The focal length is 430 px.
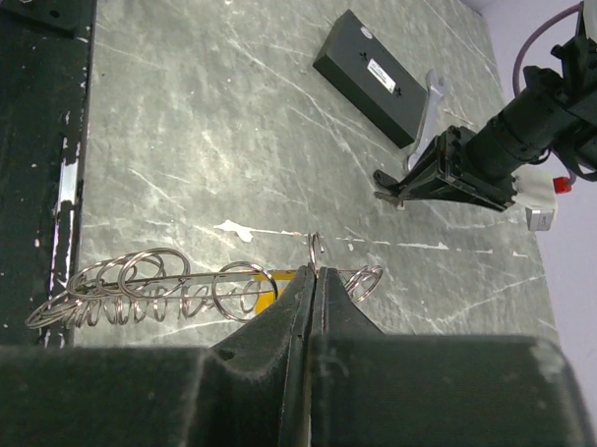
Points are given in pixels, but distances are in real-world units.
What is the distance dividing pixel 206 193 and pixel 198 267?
65 millimetres

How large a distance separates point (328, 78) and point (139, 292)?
0.328 m

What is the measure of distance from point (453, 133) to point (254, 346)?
17.20 inches

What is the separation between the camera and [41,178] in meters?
0.306

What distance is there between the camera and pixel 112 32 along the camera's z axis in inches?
14.41

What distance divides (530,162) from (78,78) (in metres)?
0.403

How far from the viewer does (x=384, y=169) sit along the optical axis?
1.717 ft

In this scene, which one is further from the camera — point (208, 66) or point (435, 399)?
point (208, 66)

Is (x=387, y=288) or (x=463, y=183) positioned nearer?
(x=463, y=183)

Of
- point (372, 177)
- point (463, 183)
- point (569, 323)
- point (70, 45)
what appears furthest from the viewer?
point (569, 323)

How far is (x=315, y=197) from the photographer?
0.445 metres

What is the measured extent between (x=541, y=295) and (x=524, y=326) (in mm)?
89

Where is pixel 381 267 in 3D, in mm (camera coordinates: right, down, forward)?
(93, 50, 473)

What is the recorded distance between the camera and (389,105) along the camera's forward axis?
525 millimetres

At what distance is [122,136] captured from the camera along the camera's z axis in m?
0.347

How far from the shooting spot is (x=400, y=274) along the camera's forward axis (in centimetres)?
49.0

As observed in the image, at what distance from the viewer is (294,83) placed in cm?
47.2

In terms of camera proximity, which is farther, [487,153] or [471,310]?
[471,310]

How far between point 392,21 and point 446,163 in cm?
31.4

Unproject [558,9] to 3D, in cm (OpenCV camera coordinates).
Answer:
(47.3, -39.1, 73.1)

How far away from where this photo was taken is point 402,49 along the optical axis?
0.623 meters

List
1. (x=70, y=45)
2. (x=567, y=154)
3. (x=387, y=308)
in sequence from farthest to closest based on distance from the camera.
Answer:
(x=387, y=308), (x=567, y=154), (x=70, y=45)

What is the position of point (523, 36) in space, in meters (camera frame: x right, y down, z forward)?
(0.434, -0.361, 0.782)
